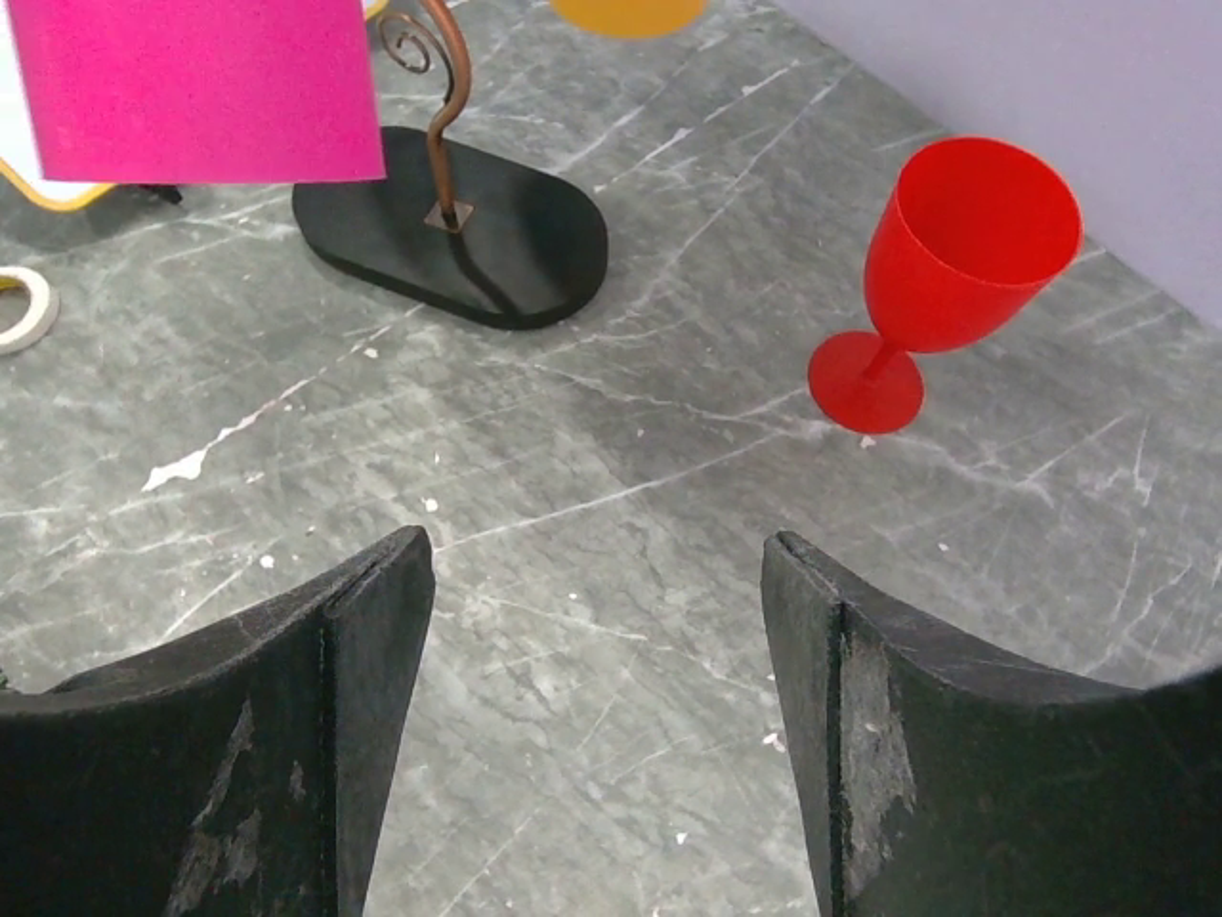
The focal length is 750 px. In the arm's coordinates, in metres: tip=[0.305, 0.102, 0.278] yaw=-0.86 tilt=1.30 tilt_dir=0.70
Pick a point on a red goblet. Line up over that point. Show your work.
Red goblet: pixel (978, 230)
Where the gripper would land: (596, 695)
Offset right in the picture ≈ 0.186 m
Offset up in the picture ≈ 0.211 m
Picture right, in the arm's axes = (cos(yaw), sin(yaw)) = (cos(-0.86), sin(-0.86)) = (0.652, -0.758)
Picture up, in the arm's axes = (-sin(yaw), cos(yaw)) = (0.758, 0.652)
Move = offset right × picture right + offset up × picture up = 0.186 × (0.652, -0.758) + 0.211 × (0.758, 0.652) = (0.281, -0.003) m
New position = tip + move = (0.305, 0.102) + (0.281, -0.003) = (0.586, 0.099) m
Length of the move = √(0.281² + (-0.003)²) = 0.281 m
Lined up already (within 0.02 m)? 0.281 ≥ 0.02, so no
